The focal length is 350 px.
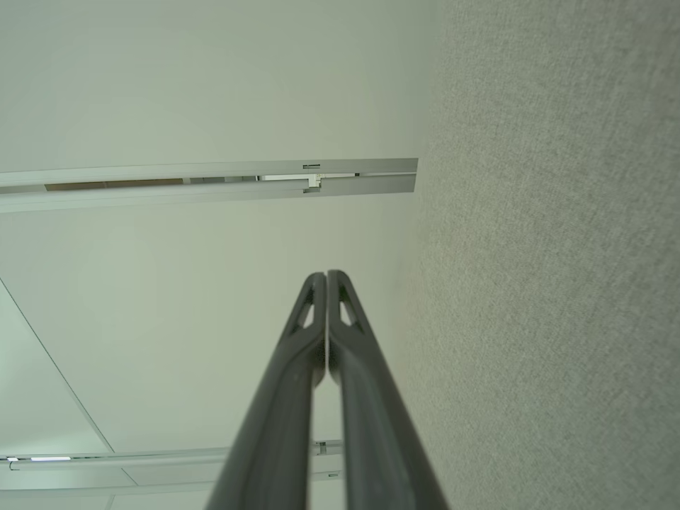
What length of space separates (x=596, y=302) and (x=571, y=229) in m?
0.037

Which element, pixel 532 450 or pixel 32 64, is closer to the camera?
pixel 532 450

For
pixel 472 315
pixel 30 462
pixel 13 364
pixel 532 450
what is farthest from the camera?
pixel 30 462

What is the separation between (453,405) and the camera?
31.1 centimetres

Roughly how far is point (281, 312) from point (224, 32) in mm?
614

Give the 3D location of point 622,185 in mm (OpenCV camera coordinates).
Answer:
(117, -29, 151)

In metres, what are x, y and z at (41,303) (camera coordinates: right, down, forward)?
(-0.732, 0.120, 0.789)

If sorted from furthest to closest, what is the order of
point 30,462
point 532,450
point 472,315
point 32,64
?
1. point 30,462
2. point 32,64
3. point 472,315
4. point 532,450

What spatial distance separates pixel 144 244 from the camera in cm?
75.1

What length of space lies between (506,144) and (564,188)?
0.195 ft

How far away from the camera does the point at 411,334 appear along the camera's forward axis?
0.436 meters

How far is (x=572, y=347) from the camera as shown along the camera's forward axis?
179mm

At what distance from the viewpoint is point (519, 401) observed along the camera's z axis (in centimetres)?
22.1

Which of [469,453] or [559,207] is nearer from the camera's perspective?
[559,207]

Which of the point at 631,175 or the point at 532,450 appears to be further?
the point at 532,450

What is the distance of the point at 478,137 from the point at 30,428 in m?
1.468

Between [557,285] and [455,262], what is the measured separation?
118 millimetres

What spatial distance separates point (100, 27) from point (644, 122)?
74.6cm

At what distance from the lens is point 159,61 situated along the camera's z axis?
58.6cm

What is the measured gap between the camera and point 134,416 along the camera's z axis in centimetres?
103.0

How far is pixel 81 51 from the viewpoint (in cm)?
56.2

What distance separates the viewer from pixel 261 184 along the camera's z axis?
715 millimetres

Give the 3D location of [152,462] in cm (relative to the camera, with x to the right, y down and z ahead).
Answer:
(-63.2, 70.5, 112.1)
